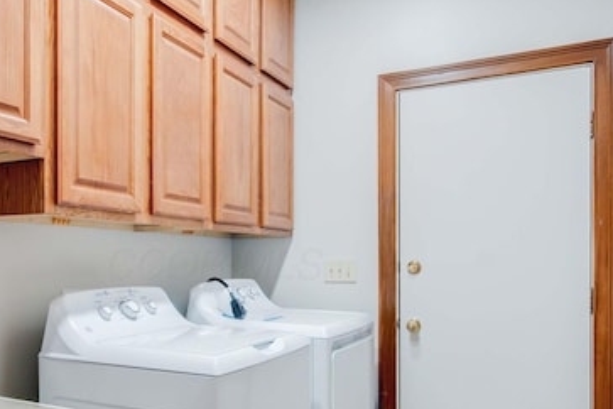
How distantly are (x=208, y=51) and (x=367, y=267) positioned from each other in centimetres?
128

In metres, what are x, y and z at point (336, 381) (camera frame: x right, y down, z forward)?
(0.12, 0.69, 2.22)

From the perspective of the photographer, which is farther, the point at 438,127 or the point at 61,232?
the point at 438,127

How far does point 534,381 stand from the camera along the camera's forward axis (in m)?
2.60

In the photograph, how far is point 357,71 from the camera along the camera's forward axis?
9.85 ft

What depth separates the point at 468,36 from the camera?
283cm

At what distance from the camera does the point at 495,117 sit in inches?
109

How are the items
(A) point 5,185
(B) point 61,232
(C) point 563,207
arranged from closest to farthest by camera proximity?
(A) point 5,185 → (B) point 61,232 → (C) point 563,207

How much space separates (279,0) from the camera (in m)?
2.98

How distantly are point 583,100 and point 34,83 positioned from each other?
7.19 ft

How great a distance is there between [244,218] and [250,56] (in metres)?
0.73

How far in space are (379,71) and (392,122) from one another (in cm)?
27

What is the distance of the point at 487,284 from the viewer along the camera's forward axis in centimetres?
269

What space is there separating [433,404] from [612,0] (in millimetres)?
1847

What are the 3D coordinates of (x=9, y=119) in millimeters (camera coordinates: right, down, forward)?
(-728, -212, 1348)

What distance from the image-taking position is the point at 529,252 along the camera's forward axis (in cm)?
265

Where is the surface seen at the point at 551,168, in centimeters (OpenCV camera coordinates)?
(101, -14, 266)

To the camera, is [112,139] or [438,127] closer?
[112,139]

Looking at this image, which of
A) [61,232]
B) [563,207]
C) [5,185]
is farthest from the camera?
[563,207]

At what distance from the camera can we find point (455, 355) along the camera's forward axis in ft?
8.88

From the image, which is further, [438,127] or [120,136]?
[438,127]

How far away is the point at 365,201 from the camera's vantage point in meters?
2.93

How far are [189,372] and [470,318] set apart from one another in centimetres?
162
